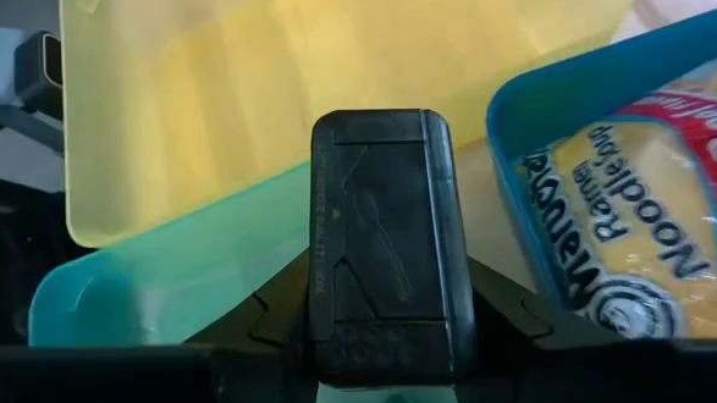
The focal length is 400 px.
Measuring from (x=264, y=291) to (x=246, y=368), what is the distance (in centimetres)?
3.4

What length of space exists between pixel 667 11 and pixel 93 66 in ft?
1.064

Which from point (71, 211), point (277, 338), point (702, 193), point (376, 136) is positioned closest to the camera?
point (277, 338)

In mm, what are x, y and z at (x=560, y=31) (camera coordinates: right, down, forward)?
(108, -91, 214)

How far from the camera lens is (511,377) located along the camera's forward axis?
69 mm

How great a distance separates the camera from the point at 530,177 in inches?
5.78

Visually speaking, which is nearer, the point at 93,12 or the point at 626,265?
the point at 626,265

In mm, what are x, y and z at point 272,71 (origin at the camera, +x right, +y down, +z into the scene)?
(-56, -86, 260)

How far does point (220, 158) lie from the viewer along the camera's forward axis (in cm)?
25.2

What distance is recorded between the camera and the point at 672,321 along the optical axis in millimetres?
98

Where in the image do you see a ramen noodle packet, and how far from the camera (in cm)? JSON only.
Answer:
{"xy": [619, 211], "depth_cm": 11.5}

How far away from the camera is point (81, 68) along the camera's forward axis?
228mm

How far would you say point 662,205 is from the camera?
0.108 meters

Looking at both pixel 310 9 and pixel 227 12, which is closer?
pixel 310 9

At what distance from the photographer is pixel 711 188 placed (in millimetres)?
102

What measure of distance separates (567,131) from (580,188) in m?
0.037

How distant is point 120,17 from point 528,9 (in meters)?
0.275

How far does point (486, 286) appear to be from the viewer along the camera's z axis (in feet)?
0.267
